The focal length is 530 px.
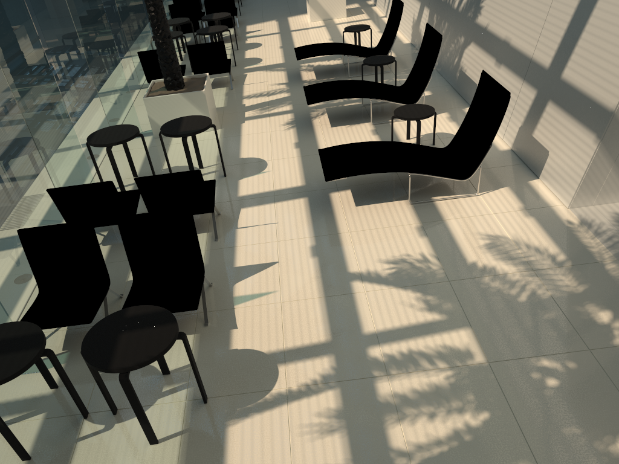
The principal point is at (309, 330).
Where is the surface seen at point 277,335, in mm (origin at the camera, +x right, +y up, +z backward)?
(-287, -45, -4761)

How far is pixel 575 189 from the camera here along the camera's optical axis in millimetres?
5752

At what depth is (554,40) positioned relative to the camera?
627cm

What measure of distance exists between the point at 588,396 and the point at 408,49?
9.96 meters

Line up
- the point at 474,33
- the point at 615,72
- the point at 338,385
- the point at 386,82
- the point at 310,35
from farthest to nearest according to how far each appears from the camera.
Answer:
the point at 310,35, the point at 386,82, the point at 474,33, the point at 615,72, the point at 338,385

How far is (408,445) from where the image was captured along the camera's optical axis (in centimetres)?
373

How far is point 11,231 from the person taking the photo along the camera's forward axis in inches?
213

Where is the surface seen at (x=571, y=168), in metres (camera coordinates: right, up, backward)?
(2.90, 1.79, -5.84)

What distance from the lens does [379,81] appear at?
9.91 metres

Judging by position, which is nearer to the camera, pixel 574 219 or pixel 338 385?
pixel 338 385

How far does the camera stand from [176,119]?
711cm

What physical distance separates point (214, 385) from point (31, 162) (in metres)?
3.75

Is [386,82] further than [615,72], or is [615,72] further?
[386,82]

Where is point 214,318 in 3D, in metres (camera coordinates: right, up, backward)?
(-0.90, 0.11, -5.03)

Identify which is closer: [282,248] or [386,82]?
[282,248]

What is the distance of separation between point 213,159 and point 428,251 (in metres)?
4.00

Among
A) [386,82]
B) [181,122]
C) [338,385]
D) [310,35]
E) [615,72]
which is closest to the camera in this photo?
[338,385]

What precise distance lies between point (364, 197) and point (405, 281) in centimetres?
182

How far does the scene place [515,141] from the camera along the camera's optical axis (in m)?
7.05

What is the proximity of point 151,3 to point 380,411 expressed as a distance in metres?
7.37

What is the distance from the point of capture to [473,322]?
463 cm

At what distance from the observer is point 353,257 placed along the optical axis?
18.3ft

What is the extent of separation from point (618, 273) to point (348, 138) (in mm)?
4510
